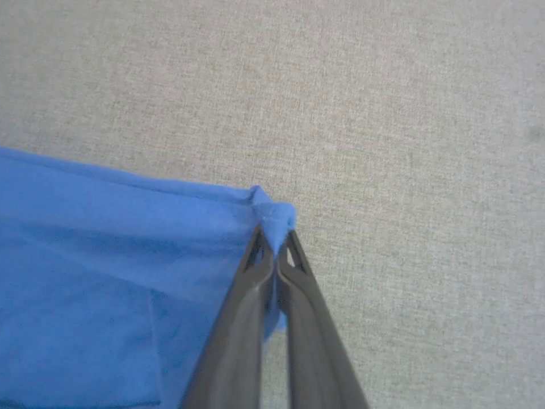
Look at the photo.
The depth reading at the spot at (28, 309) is 135 millimetres.
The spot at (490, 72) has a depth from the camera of 187 millimetres.
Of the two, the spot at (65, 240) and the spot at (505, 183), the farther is the spot at (505, 183).
